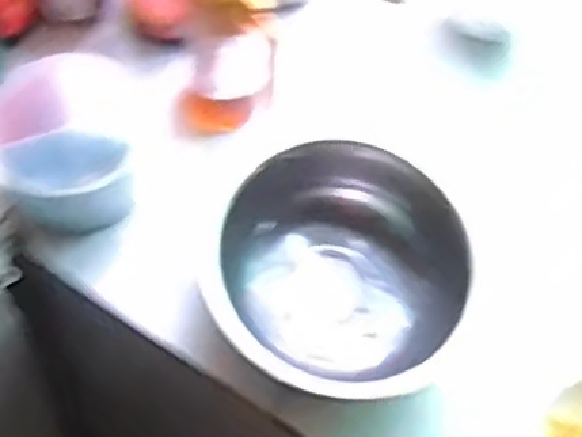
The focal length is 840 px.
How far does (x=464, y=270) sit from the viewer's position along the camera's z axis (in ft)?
2.162

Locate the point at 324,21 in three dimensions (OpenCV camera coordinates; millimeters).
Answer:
(34, -207, 866)

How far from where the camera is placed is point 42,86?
67.6 centimetres

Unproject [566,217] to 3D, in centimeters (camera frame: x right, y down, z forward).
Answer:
(25.0, -0.5, 82.5)

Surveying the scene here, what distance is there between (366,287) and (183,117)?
226 millimetres

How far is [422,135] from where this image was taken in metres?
0.861

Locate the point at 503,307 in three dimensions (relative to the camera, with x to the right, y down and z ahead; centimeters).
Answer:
(19.1, 7.7, 82.6)

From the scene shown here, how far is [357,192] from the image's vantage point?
69.5 centimetres

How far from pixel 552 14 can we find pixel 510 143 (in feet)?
0.431

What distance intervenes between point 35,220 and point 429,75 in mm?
424

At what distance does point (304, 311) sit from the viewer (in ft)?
2.330

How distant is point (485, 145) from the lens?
0.854 meters

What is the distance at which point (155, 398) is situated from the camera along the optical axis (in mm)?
1091

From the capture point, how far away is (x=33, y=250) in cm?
71.4

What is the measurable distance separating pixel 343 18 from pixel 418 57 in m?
0.086

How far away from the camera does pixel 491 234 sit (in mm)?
843
